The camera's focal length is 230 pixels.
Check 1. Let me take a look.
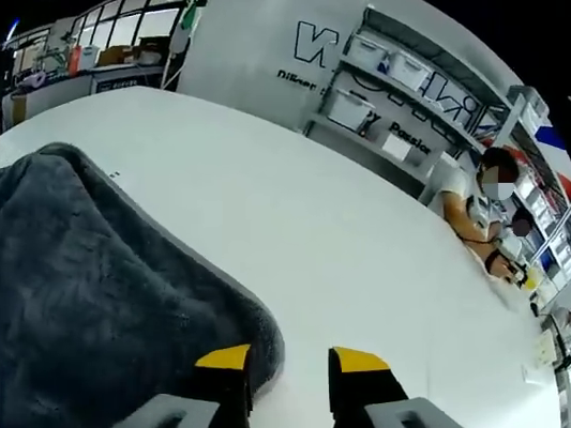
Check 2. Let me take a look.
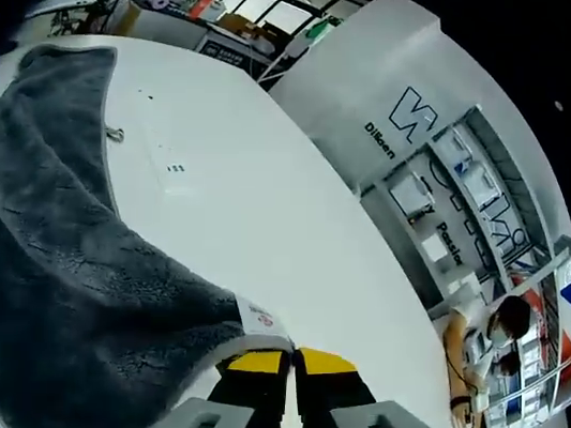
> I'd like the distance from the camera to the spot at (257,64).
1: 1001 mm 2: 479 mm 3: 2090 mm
3: 2090 mm
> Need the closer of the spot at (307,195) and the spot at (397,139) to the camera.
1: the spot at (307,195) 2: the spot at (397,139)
1: the spot at (307,195)
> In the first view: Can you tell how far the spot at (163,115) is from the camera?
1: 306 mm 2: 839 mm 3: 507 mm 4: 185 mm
3: 507 mm
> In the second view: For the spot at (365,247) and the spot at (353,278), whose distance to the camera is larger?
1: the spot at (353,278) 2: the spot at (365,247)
2: the spot at (365,247)
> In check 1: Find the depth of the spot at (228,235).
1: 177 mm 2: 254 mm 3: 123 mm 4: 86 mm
2: 254 mm
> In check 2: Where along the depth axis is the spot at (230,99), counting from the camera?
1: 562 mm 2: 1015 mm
1: 562 mm
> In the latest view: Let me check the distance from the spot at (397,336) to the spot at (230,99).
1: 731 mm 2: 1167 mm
1: 731 mm
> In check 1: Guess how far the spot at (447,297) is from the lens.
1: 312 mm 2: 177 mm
1: 312 mm
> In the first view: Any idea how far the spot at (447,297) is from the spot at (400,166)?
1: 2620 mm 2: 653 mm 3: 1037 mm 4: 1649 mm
4: 1649 mm
